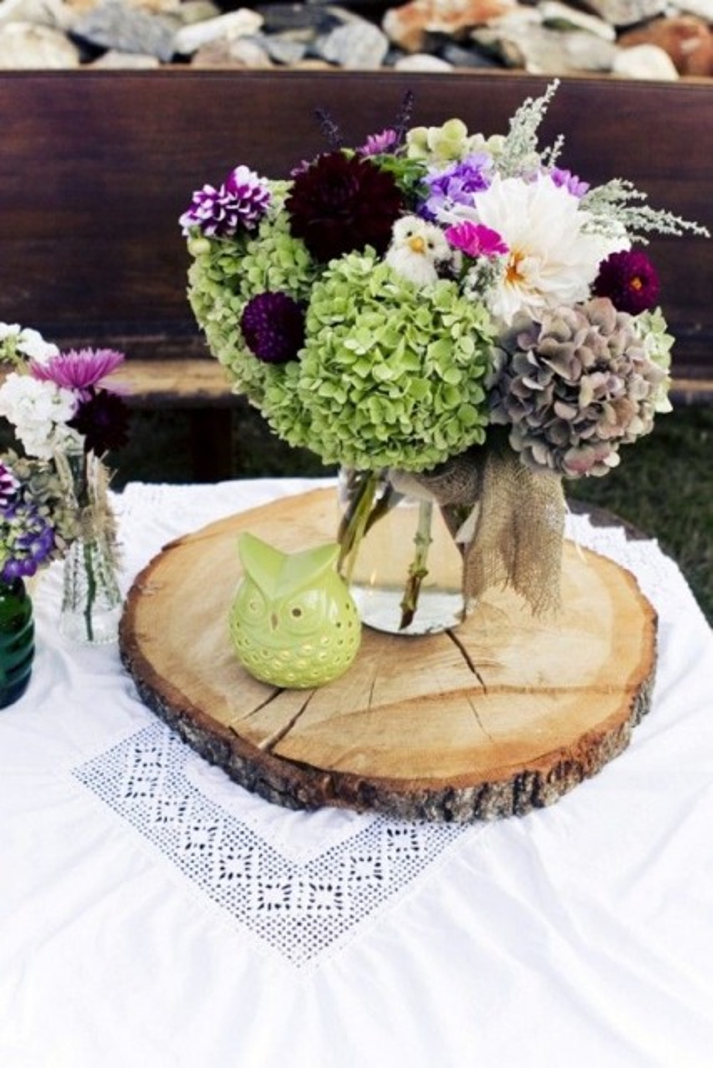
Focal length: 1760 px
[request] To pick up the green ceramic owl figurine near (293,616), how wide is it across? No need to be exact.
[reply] Around 0.1m across.
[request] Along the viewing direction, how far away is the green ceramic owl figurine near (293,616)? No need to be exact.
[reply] I'd estimate 1.2m.
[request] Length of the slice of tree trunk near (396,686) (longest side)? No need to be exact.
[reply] I'd guess 0.4m.
